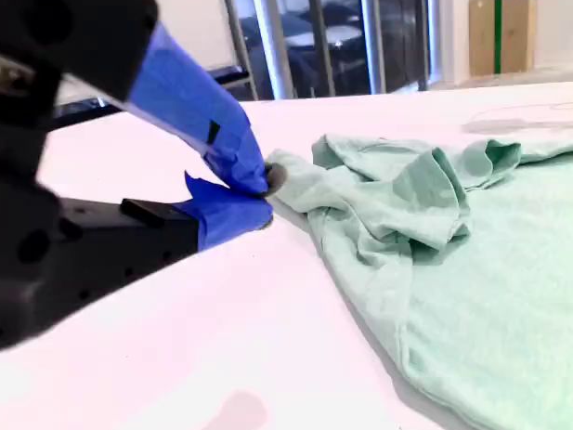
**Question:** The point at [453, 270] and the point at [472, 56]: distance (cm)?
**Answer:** 202.1

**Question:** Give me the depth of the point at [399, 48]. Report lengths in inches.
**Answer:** 75.3

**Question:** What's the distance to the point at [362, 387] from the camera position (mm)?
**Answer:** 138

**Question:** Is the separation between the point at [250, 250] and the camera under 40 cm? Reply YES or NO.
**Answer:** YES.

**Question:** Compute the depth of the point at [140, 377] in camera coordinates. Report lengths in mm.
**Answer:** 165

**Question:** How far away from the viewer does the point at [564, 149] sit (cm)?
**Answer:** 26.0

